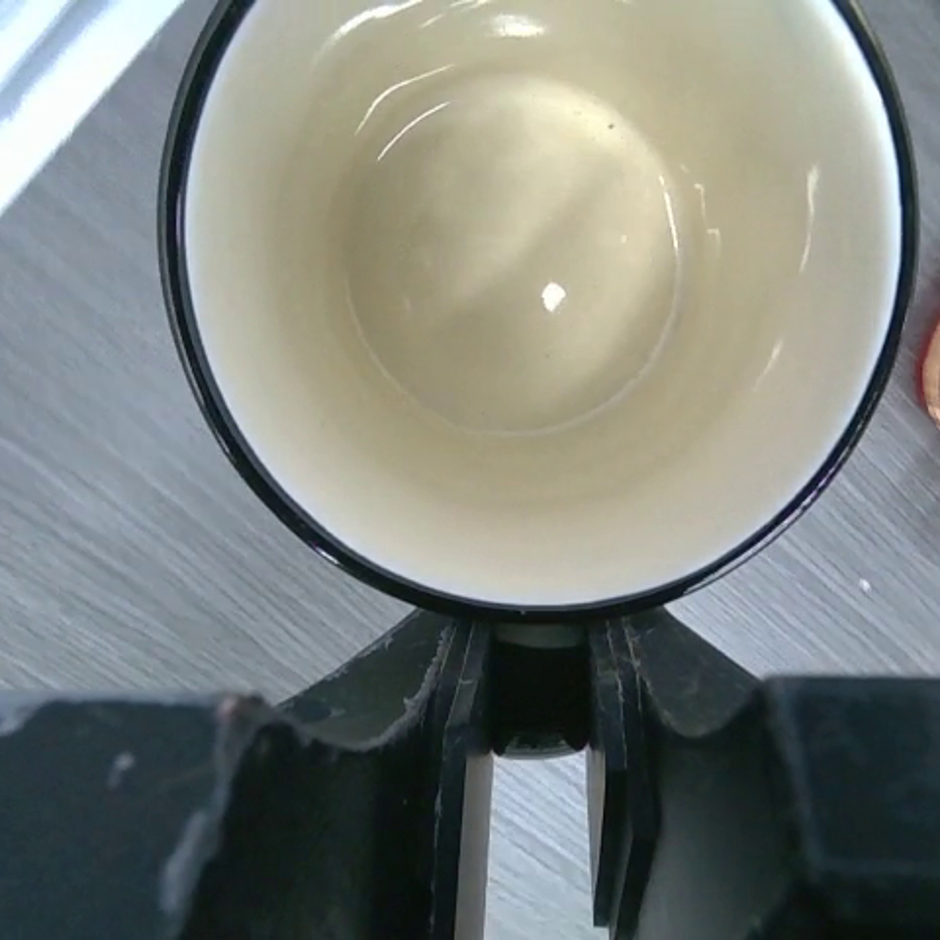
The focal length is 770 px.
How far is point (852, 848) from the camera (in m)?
0.030
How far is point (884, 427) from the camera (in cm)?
27.5
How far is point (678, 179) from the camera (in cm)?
15.0
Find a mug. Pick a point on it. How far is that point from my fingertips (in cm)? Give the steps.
Where the fingertips would meet: at (544, 569), depth ≈ 14.9 cm
Mug: at (535, 279), depth ≈ 17.1 cm
Forward = object depth - fingertip depth = 17.1 - 14.9 = 2.2 cm
Right of the fingertips ≈ -0.3 cm
Down from the fingertips ≈ -6.2 cm
Distance = sqrt(forward^2 + right^2 + down^2) = sqrt(2.2^2 + (-0.3)^2 + (-6.2)^2) = 6.6 cm
